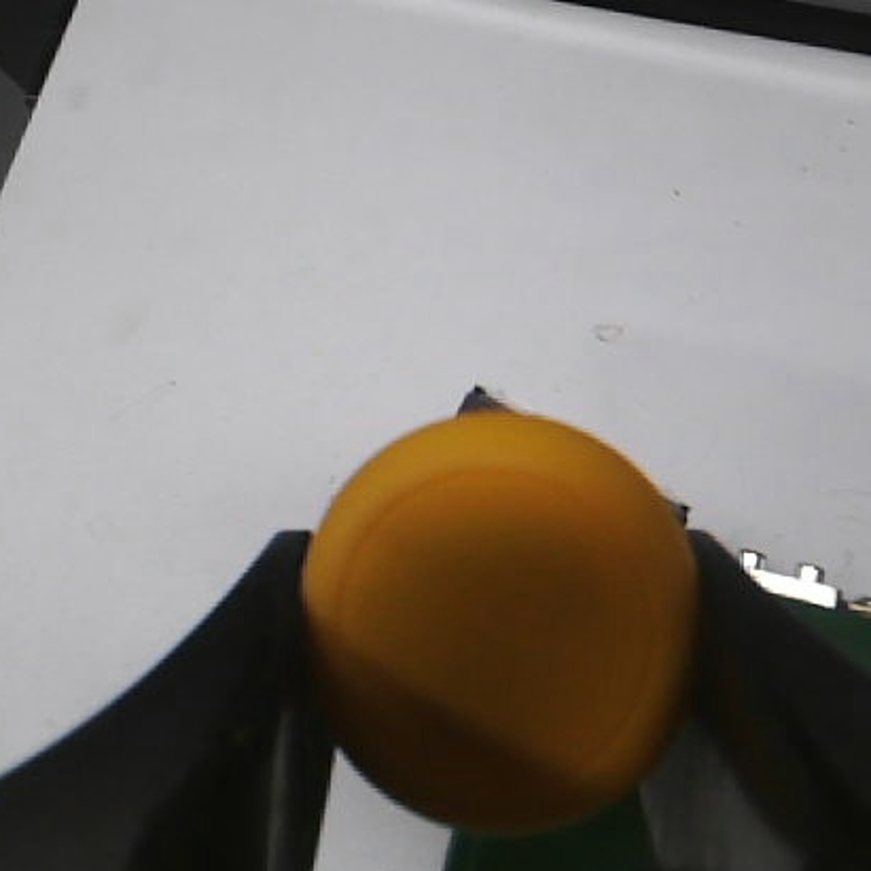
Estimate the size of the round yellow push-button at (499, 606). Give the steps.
True size ≈ 4.0 cm
Edge pixels: (499, 412), (499, 831)
Apparent size = 831 - 412 = 419 px
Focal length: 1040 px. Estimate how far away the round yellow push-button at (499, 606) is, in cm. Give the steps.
Distance = focal length × true size / apparent size = 1040 × 4.0 / 419 = 9.9 cm
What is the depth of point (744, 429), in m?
0.336
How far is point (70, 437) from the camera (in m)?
0.362
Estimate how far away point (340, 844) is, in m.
0.320
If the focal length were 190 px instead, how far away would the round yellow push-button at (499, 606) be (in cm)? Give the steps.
Distance = focal length × true size / apparent size = 190 × 4.0 / 419 = 1.8 cm
